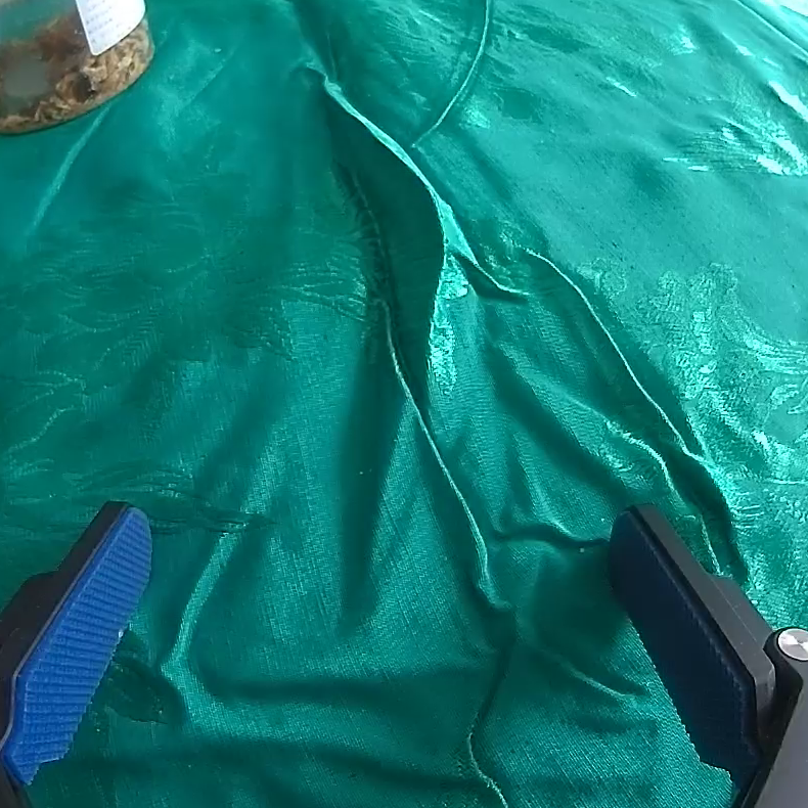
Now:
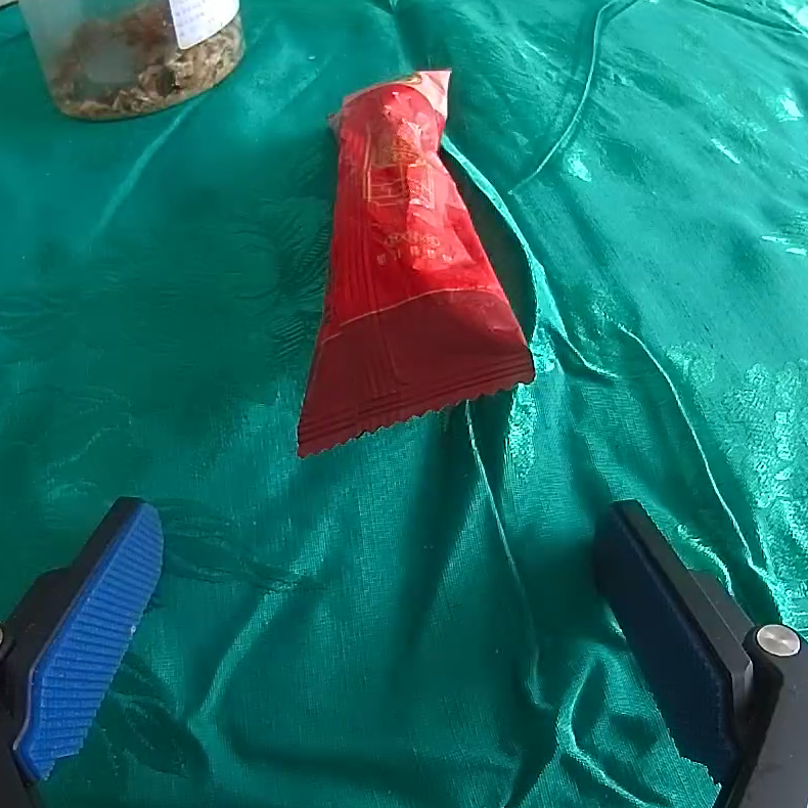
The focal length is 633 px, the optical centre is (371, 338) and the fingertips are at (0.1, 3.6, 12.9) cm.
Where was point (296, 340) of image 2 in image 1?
[224, 301]
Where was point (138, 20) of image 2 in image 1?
[51, 34]
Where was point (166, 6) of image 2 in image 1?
[76, 16]
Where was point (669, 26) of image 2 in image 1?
out of view
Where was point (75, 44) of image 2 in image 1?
out of view
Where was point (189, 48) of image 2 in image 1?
[101, 53]
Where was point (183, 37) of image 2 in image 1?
[94, 43]
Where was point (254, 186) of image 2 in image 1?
[173, 171]
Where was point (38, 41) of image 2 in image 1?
out of view
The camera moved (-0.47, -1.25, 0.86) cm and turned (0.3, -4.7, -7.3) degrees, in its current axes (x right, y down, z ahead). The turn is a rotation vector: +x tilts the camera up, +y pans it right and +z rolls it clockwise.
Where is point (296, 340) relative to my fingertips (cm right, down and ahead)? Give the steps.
Same point in image 1: (224, 301)
Lens distortion: small
With the camera's turn undone = (224, 301) rotated by (-0.3, 4.7, 7.3) degrees = (283, 290)
Parallax in y = 290 - 340 = -50 px
Pixels from centre = 290 - 338 = -48 px
Depth = (focal length · move down - pixels from centre · move ahead) / parallax = (633 · (-1.25) - (-48) · 0.86) / (-50) = (-791.25 - (-41.28)) / (-50) = -749.97 / (-50) = 15.0 cm
Right of the camera = (x - centre x) · depth / focal length = (296 - 371) · 15.0 / 633 = -1.8 cm
Down from the camera = (y - centre y) · depth / focal length = (340 - 338) · 15.0 / 633 = 0.0 cm
Offset = (right, down, depth) - fingertips = (-1.8, 0.0, 15.0) - (0.1, 3.6, 12.9) = (-1.9, -3.6, 2.1) cm
If I closed now, would that point be between the fingertips? no
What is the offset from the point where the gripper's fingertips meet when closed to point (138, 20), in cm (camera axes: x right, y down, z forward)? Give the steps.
Same point in image 1: (51, 34)
Lens distortion: too large to triangulate
Depth by eye ≈ 18.0 cm
Right of the camera ≈ -7.7 cm
Down from the camera ≈ -10.5 cm
Offset = (right, down, depth) - fingertips = (-7.7, -10.5, 18.0) - (0.1, 3.6, 12.9) = (-7.8, -14.1, 5.1) cm
If I closed now, would that point be between the fingertips? no
